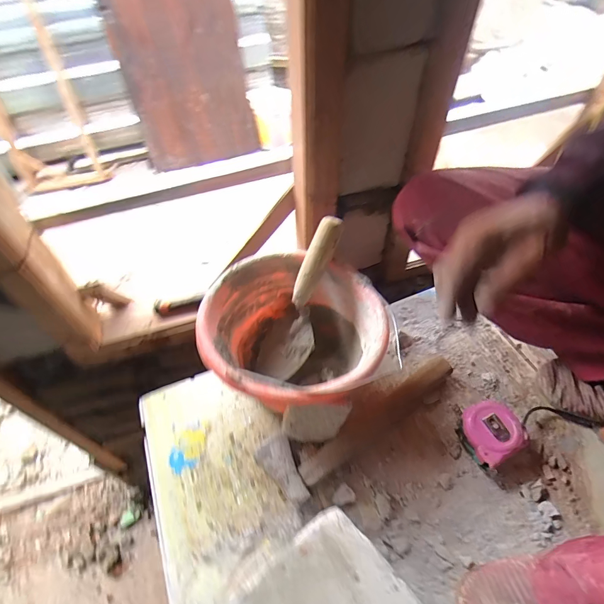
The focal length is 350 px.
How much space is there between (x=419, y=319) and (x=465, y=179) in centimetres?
27.2

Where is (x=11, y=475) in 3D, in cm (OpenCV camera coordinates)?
(-100.0, 59.9, 121.1)

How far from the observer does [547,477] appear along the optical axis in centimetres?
47.7

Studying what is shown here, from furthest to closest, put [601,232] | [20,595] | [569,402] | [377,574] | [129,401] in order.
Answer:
[20,595]
[129,401]
[569,402]
[601,232]
[377,574]

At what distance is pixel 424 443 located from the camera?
50.8 cm

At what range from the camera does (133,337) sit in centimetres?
66.8

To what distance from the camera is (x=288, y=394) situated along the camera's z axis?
39.1 cm

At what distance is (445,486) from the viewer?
1.531ft

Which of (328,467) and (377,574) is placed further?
(328,467)

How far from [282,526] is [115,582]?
0.955 meters

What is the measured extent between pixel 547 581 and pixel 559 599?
15 mm

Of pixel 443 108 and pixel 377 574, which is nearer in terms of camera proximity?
pixel 377 574

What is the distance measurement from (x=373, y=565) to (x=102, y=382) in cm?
62.7

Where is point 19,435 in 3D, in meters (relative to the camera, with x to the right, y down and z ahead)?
(-1.036, 0.491, 1.290)

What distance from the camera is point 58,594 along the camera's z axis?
1027 mm

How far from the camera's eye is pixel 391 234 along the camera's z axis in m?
0.701

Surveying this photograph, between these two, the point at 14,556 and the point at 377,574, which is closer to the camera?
the point at 377,574

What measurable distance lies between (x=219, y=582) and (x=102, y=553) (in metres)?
0.939

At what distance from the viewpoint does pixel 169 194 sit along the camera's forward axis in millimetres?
586

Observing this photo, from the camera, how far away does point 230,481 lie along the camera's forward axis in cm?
48.5

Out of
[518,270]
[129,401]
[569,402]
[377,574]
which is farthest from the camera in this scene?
[129,401]

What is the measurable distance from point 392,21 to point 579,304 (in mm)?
414

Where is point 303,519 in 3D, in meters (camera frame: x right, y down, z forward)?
(0.002, 0.279, 0.450)
